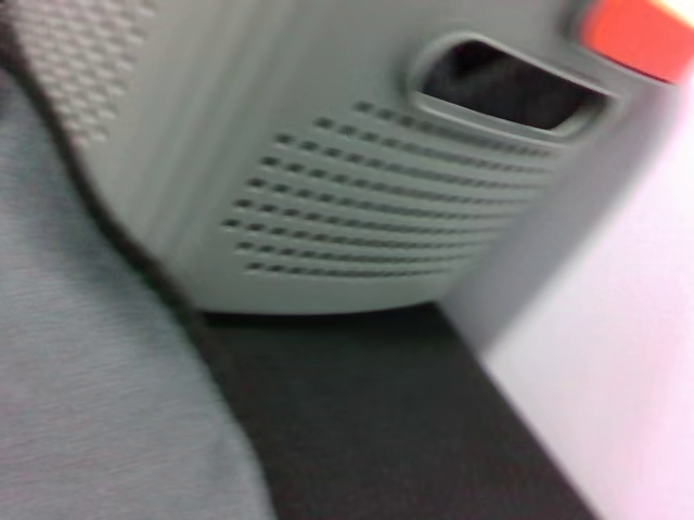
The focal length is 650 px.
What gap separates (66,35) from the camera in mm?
251

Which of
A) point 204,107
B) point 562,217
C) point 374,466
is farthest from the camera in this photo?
point 562,217

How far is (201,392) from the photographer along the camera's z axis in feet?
0.833

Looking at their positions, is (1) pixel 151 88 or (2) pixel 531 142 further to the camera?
(2) pixel 531 142

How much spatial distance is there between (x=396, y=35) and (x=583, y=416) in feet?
0.737

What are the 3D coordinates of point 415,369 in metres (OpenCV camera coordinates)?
(0.032, 0.056, 0.337)

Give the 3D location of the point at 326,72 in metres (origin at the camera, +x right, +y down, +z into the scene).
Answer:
(-0.009, -0.060, 0.208)

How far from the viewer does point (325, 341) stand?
31.4 cm

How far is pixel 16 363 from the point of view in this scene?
0.226 metres

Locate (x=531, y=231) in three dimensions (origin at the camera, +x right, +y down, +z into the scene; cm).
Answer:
(9.6, -1.7, 35.7)

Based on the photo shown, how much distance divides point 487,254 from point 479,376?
0.068m

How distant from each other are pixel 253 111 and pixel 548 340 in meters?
0.215

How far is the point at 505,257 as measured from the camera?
1.205 ft

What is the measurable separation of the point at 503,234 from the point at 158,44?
0.676 feet

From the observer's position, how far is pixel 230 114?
0.212 m

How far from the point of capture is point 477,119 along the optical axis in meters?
0.252

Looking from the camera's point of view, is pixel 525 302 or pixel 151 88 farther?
pixel 525 302

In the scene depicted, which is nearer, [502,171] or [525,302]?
[502,171]

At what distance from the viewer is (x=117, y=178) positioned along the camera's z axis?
23.7cm

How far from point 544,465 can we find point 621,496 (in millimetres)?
38

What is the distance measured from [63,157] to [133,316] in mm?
68

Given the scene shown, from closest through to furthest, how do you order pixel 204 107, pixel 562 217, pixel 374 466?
1. pixel 204 107
2. pixel 374 466
3. pixel 562 217

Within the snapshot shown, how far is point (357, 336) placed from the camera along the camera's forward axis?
0.330 m
